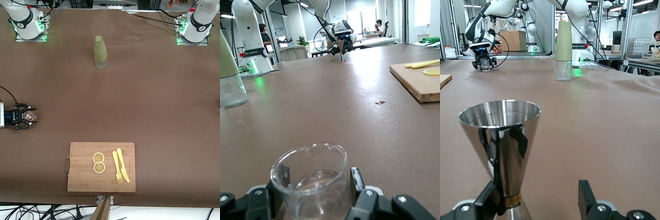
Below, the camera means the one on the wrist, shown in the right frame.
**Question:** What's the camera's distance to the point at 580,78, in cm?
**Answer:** The depth is 88 cm.

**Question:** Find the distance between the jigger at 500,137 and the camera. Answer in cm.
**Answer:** 10 cm.

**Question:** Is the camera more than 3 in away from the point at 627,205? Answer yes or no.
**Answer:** yes

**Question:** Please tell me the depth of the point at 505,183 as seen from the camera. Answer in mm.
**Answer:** Depth: 122 mm.

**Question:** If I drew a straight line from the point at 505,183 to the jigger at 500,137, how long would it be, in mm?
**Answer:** Just about 40 mm.

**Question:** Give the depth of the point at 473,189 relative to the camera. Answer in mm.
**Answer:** Looks like 212 mm.

